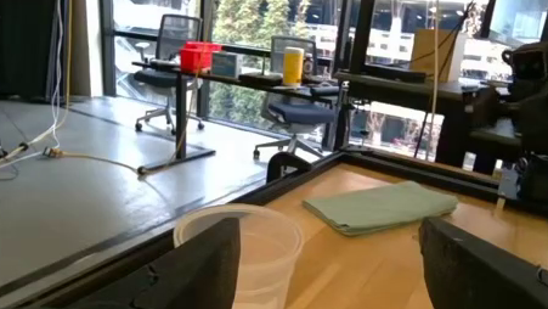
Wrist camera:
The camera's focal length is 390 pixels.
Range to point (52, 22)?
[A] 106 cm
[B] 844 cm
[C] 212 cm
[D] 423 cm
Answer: D
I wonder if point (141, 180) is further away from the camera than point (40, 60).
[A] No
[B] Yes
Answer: A
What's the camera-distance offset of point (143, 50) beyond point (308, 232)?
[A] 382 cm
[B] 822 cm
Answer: A
